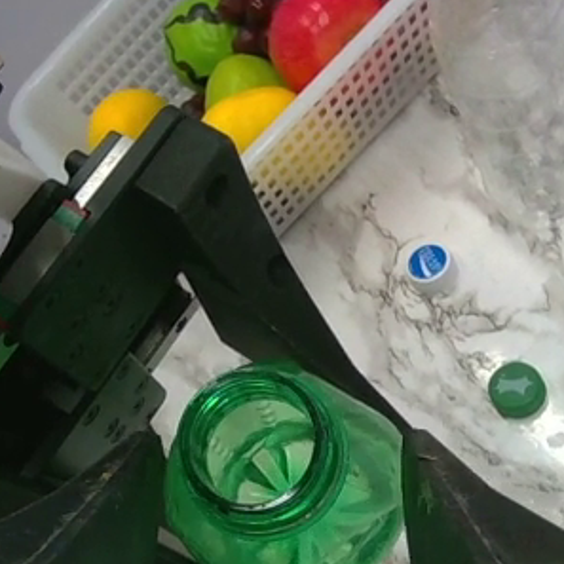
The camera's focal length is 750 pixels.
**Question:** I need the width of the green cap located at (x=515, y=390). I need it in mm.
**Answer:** 28 mm

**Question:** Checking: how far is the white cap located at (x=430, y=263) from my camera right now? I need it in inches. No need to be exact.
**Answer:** 18 in

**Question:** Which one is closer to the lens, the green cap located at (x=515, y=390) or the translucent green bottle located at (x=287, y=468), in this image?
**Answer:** The translucent green bottle

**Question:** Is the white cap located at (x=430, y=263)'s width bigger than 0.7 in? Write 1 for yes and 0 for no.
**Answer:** 1

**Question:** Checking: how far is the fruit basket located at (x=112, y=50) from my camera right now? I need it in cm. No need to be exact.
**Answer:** 60 cm

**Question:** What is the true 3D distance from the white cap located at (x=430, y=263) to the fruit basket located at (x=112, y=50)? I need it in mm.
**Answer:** 333 mm

